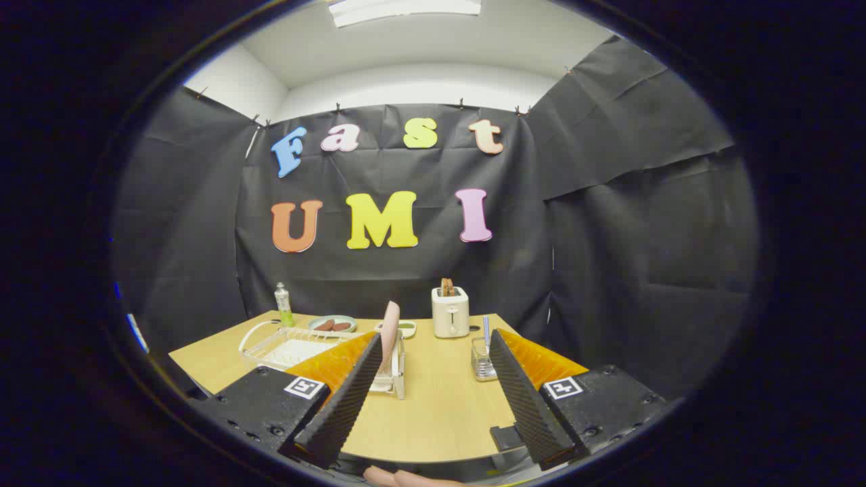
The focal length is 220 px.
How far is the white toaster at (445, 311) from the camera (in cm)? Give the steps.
Physical size ~ 11.9 cm
Edges: (432, 313), (468, 310)
Size in pixels = sqrt((468 - 432)**2 + (313 - 310)**2) = 36 px
Depth = focal length * physical size / size in pixels = 220 * 11.9 / 36 = 72.7 cm
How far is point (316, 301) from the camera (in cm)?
95.2
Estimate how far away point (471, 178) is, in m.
1.093
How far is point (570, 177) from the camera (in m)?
0.860
